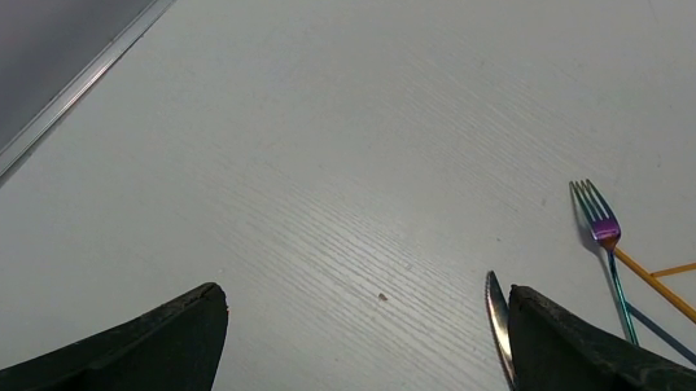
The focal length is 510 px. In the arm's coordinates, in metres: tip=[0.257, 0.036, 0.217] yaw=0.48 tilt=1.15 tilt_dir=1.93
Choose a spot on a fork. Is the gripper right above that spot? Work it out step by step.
Fork: pixel (600, 219)
Where the gripper would land: (302, 337)
Offset right in the picture ≈ 0.229 m
Offset up in the picture ≈ 0.094 m
Picture right, in the arm's axes = (cos(yaw), sin(yaw)) = (cos(0.48), sin(0.48)) = (0.887, 0.462)
Picture up, in the arm's axes = (-sin(yaw), cos(yaw)) = (-0.462, 0.887)
Move = offset right · picture right + offset up · picture up = 0.229 · (0.887, 0.462) + 0.094 · (-0.462, 0.887) = (0.160, 0.189) m
Target = tip + move = (0.257, 0.036) + (0.160, 0.189) = (0.417, 0.225) m
Distance to move = √(0.160² + 0.189²) = 0.248 m
Lined up (within 0.02 m)? 0.248 ≥ 0.02, so no
